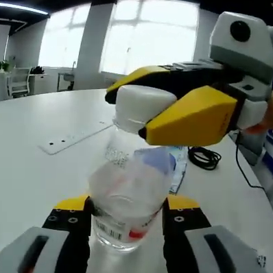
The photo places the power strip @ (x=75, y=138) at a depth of 14.2 inches.
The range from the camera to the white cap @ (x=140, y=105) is 2.3 inches.
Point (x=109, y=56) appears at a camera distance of 100.7 inches.
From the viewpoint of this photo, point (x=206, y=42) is 73.2 inches away.
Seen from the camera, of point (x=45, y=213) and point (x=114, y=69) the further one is point (x=114, y=69).
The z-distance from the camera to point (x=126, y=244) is 4.2 inches.
